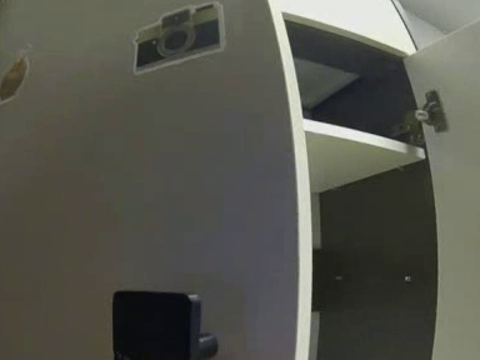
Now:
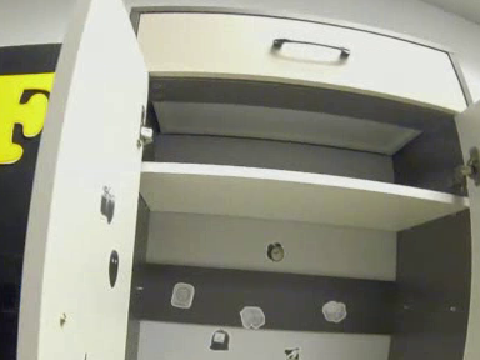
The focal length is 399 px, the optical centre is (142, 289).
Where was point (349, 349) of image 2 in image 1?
hidden
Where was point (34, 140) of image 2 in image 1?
out of view
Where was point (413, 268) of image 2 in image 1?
[343, 233]
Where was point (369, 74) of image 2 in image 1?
[307, 4]
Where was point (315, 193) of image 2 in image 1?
hidden
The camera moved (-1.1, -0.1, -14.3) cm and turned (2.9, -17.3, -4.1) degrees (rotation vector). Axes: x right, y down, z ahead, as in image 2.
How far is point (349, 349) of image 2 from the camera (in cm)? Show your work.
Match in image 1: hidden, so can't triangulate
Depth by eye ≈ 60.8 cm
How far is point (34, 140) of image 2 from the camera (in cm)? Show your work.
Match in image 1: out of view, so can't triangulate
Depth by eye ≈ 74.9 cm
